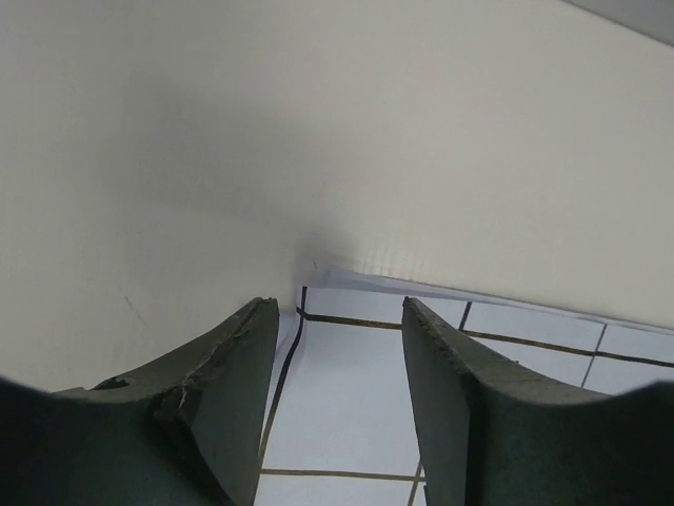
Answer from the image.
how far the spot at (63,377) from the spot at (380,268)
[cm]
Approx. 14.5cm
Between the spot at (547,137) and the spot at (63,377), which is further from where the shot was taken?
The spot at (547,137)
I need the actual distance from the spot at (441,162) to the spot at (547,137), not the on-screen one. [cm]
Approx. 5.7cm
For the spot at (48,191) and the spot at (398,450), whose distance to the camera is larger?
The spot at (398,450)
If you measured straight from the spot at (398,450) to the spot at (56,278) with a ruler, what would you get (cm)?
Approx. 17.6cm
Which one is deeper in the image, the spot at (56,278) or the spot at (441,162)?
The spot at (441,162)
